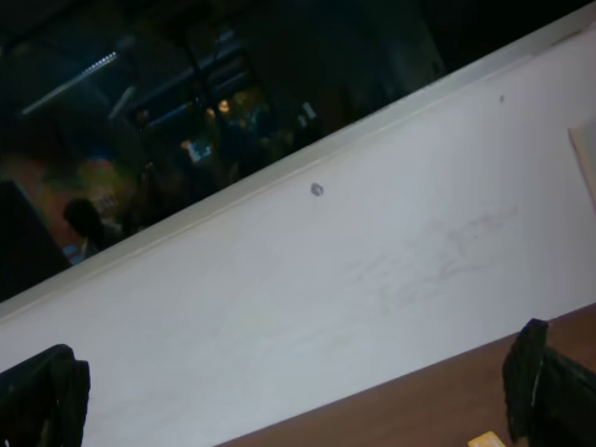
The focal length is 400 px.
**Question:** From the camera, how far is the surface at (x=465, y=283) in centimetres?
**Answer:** 61.7cm

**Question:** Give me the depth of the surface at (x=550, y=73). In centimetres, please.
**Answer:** 54.9cm

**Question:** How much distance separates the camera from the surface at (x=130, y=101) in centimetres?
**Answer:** 66.3cm

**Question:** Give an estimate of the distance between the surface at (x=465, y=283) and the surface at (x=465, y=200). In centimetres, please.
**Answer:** 12.7cm

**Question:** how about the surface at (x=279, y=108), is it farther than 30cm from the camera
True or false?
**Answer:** true

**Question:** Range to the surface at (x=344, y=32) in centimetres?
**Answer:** 62.2cm

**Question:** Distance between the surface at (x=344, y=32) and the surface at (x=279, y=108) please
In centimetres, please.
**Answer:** 15.1cm

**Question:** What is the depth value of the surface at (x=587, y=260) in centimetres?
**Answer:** 60.2cm

